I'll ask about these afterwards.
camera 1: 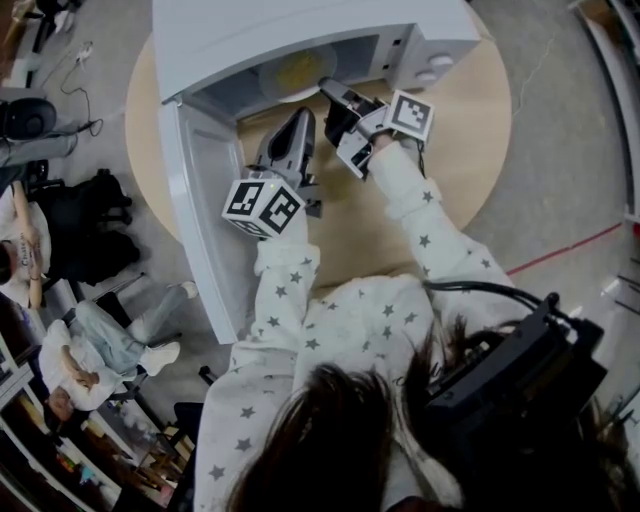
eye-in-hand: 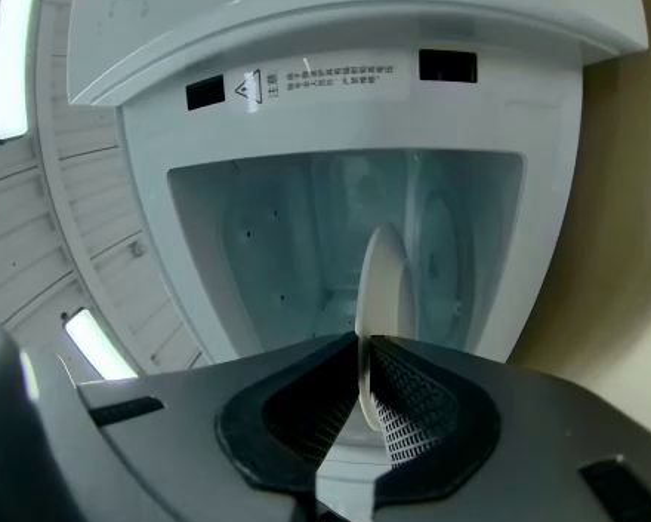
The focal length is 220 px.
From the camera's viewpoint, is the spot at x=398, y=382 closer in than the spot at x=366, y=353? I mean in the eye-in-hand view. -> yep
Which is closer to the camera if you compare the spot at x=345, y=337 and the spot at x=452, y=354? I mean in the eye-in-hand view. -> the spot at x=452, y=354
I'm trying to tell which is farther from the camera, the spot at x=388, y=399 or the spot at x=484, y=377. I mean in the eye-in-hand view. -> the spot at x=388, y=399
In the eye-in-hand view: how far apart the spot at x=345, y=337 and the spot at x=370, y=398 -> around 41 millimetres
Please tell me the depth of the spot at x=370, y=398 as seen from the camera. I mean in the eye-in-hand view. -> around 116 millimetres
